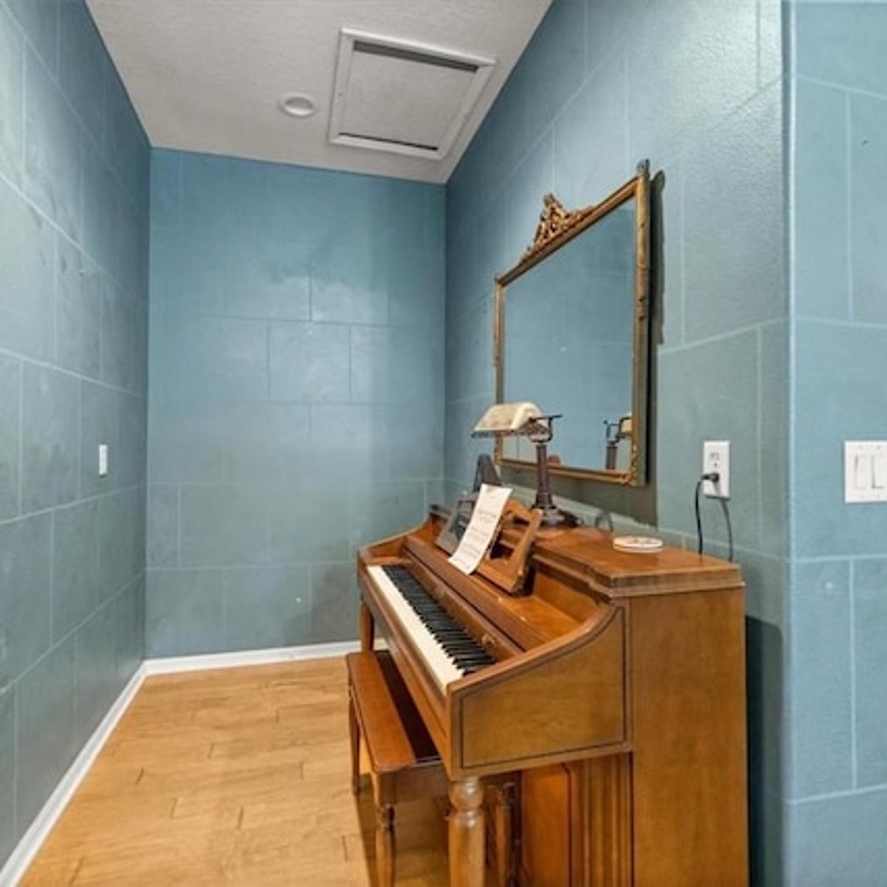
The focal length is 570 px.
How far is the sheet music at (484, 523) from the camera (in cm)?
172.2
